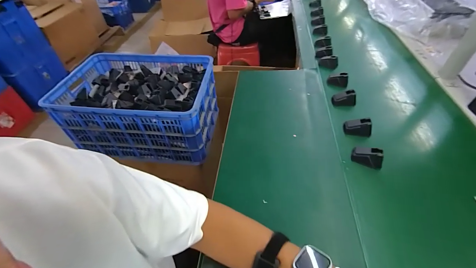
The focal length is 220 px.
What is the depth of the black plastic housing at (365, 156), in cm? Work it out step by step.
Opposite edges: (351, 153), (383, 159)
True size ≈ 7.9 cm
Apparent size = √((383 − 351)² + (159 − 153)²) = 33 px
Distance = focal length × true size / apparent size = 220 × 7.9 / 33 = 52.7 cm
